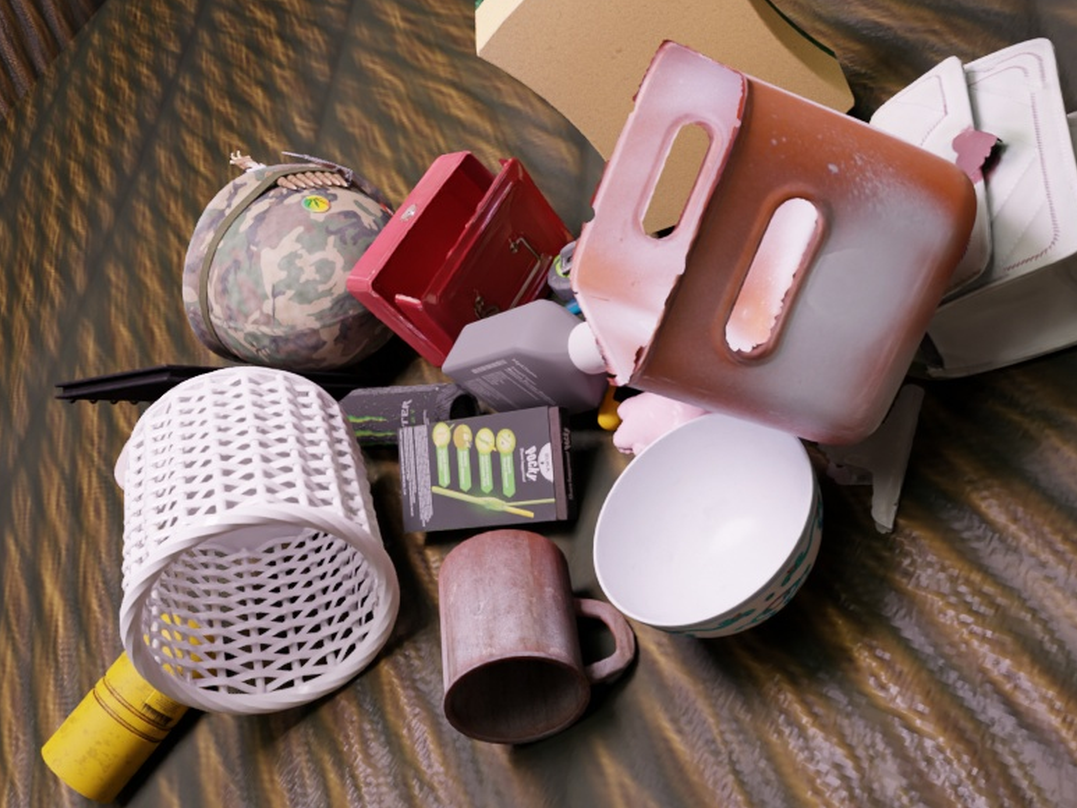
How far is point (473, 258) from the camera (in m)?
1.020
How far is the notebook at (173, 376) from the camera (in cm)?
111.0
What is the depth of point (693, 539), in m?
0.726
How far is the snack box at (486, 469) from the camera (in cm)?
94.5
